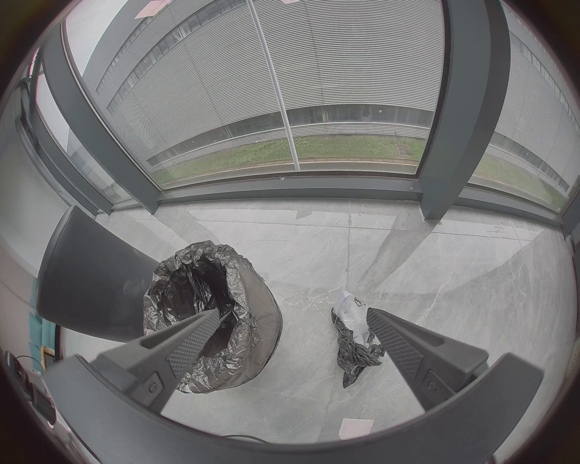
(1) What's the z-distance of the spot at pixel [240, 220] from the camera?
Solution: roughly 0.611 m
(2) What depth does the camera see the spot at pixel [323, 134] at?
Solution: roughly 0.421 m
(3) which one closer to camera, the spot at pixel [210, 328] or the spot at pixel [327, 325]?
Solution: the spot at pixel [210, 328]
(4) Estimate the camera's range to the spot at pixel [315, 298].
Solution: roughly 0.397 m
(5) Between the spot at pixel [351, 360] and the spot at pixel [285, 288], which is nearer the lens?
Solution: the spot at pixel [351, 360]
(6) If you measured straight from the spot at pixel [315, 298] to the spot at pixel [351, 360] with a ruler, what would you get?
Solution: roughly 0.183 m
